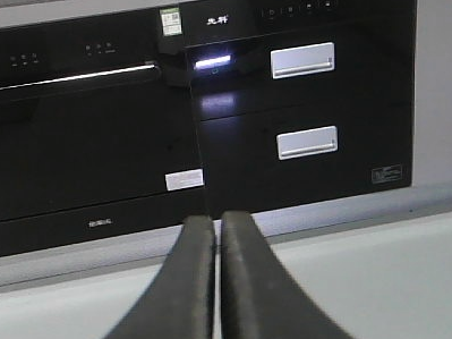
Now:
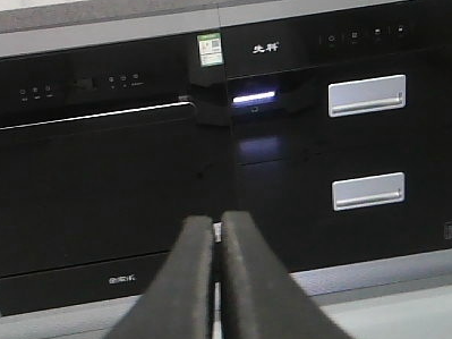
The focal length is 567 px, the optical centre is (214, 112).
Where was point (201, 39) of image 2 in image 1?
[163, 12]
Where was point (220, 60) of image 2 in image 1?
[179, 31]
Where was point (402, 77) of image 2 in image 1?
[331, 45]
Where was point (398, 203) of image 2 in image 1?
[332, 152]
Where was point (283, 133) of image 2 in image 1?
[237, 92]
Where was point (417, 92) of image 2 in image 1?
[344, 57]
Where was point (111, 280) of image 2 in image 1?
[91, 224]
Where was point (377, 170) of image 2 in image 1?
[314, 124]
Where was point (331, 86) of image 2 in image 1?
[272, 53]
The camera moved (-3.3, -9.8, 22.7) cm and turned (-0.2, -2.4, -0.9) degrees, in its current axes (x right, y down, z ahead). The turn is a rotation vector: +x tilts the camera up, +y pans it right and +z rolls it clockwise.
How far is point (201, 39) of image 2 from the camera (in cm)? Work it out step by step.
Match in image 1: (163, 12)
Lens distortion: small
With the camera's turn undone = (163, 12) rotated by (0.2, 2.4, 0.9) degrees = (188, 10)
Parallax in y = 10 - 39 = -29 px
Pixels from centre = 10 - 112 = -102 px
Depth = (focal length * move down - pixels from centre * move ahead) / parallax = (567 * (-9.8) - (-102) * 22.7) / (-29) = (-5556.6 - (-2315.4)) / (-29) = -3241.2 / (-29) = 111.8 cm
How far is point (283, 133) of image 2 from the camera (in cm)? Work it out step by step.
Match in image 1: (237, 92)
Lens distortion: small
With the camera's turn undone = (237, 92) rotated by (0.2, 2.4, 0.9) degrees = (261, 91)
Parallax in y = 91 - 133 = -42 px
Pixels from centre = 91 - 112 = -21 px
Depth = (focal length * move down - pixels from centre * move ahead) / parallax = (567 * (-9.8) - (-21) * 22.7) / (-42) = (-5556.6 - (-476.7)) / (-42) = -5079.9 / (-42) = 120.9 cm
